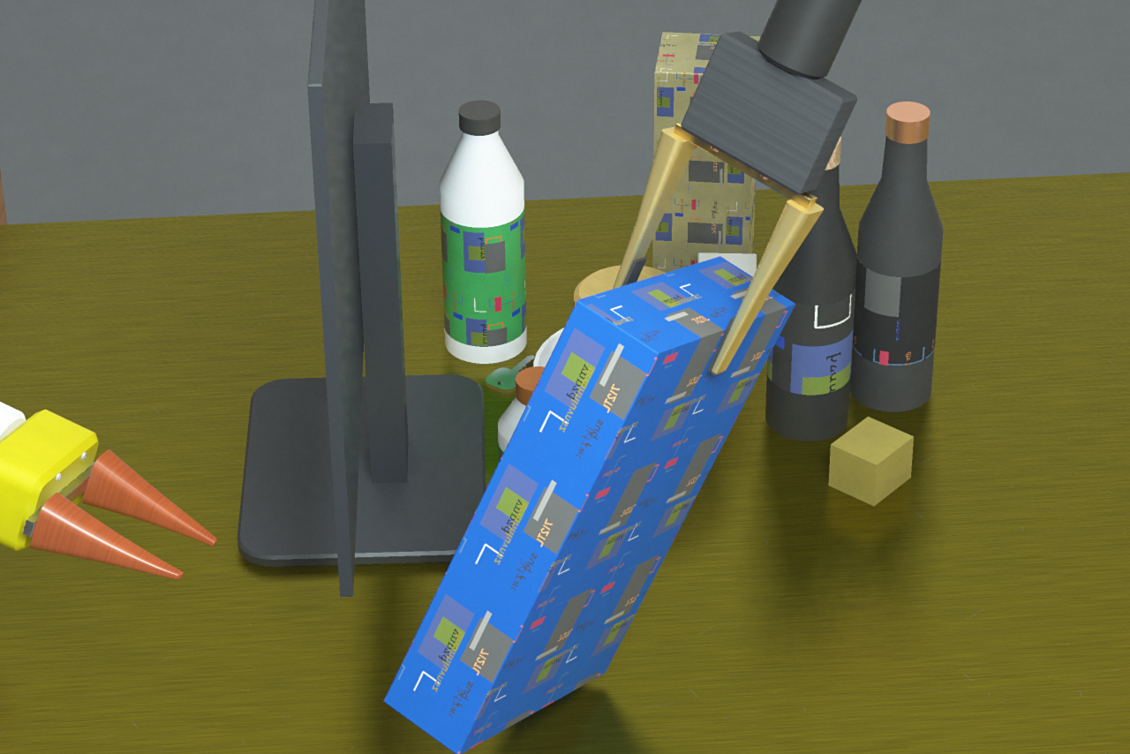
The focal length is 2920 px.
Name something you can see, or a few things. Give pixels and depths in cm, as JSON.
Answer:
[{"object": "monitor", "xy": [360, 310], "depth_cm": 196.8}, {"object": "bottle", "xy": [816, 326], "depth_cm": 203.7}]

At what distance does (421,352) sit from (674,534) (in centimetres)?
42.7

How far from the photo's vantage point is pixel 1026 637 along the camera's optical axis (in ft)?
6.244

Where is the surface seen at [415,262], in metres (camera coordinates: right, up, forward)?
(-0.118, 0.090, 2.302)

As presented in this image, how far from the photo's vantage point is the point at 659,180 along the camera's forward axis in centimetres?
167.1

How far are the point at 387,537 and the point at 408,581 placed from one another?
4.1cm

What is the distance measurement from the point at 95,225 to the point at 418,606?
1.883ft

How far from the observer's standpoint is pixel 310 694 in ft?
6.105

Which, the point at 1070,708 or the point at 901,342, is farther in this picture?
the point at 901,342

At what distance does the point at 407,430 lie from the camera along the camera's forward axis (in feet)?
6.781

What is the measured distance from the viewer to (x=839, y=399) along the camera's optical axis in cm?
208.1

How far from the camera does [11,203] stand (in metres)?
3.842

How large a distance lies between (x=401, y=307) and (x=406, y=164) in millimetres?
1938

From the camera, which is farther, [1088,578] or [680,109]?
[680,109]

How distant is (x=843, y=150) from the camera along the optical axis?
3942 millimetres

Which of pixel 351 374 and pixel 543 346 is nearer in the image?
pixel 351 374

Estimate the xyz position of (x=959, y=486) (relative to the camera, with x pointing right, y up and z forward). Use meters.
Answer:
(0.276, -0.076, 2.044)

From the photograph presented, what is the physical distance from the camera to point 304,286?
89.49 inches
